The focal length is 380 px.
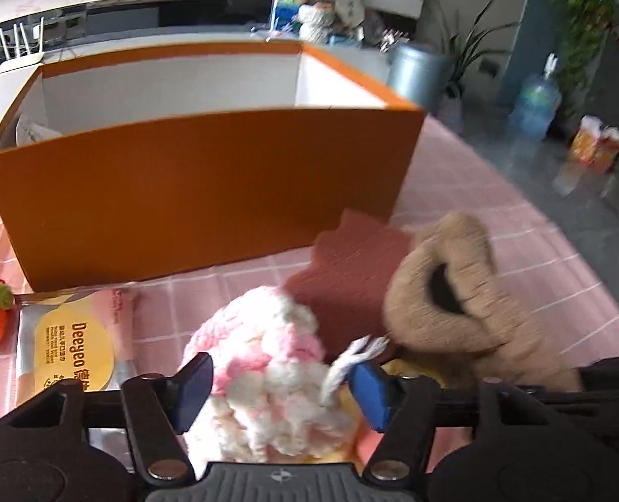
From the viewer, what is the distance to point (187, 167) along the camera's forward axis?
20.8cm

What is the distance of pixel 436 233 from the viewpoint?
0.728 ft

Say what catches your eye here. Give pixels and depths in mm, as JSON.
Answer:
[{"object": "earmuffs", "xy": [446, 297], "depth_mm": 201}, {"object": "open orange box", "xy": [203, 186], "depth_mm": 221}, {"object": "wipes packet", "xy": [77, 342], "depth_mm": 174}]

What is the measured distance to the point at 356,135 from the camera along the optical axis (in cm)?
24.8

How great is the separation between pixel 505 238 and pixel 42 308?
0.420 m

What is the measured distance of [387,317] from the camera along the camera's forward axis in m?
0.196

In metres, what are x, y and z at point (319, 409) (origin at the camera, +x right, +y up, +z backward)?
(0.005, -0.062, -0.138)

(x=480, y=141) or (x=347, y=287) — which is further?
(x=480, y=141)

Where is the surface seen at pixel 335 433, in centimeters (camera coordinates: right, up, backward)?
(1.2, -7.5, -14.3)

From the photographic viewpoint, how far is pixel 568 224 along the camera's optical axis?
4.447 ft

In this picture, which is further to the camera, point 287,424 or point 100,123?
point 100,123

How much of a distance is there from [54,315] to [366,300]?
18.7 centimetres

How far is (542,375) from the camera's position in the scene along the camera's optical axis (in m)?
0.172

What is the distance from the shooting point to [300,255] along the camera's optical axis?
29.5cm

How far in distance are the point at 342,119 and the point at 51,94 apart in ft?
0.975

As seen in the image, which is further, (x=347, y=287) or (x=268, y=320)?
(x=347, y=287)

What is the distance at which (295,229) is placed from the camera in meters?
0.283

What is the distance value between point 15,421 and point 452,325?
0.192 m
